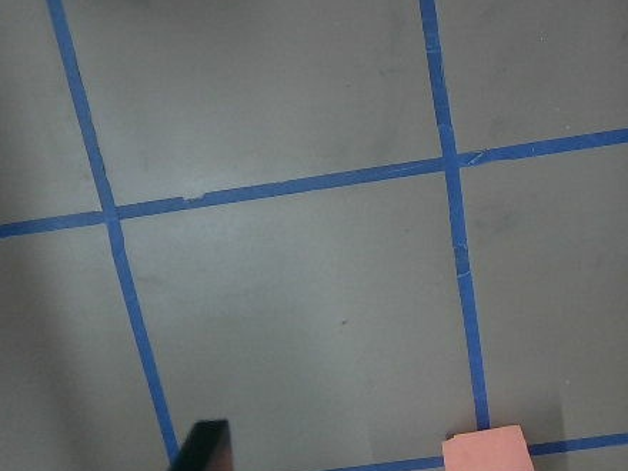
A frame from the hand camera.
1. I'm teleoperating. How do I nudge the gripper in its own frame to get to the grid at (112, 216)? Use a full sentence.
Relative to the jaws and in their own frame, the grid at (112, 216) is 204mm to the left, 5mm up and 316mm forward.
